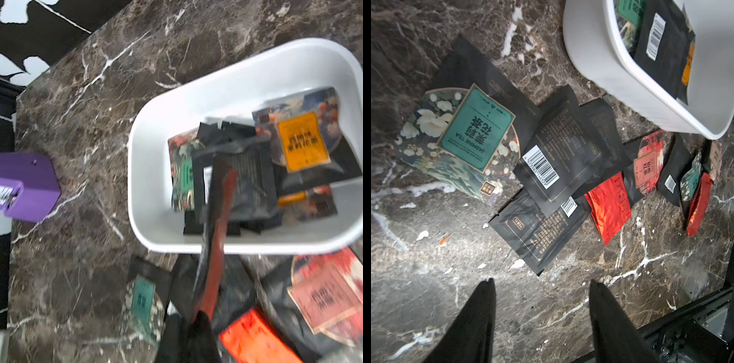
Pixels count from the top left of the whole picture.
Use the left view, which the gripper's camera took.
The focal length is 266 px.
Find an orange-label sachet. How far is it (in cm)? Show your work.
Location: (304, 139)
Edge pixels: (295, 117), (309, 168)
Span in pixels = √((309 − 295)² + (168 − 117)²) = 53 px
Physical span ≈ 4.9 cm
Depth = focal length × physical span / span in pixels = 266 × 4.9 / 53 = 24.6 cm
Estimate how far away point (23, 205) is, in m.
0.486
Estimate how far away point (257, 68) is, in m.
0.256
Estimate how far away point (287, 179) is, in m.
0.257
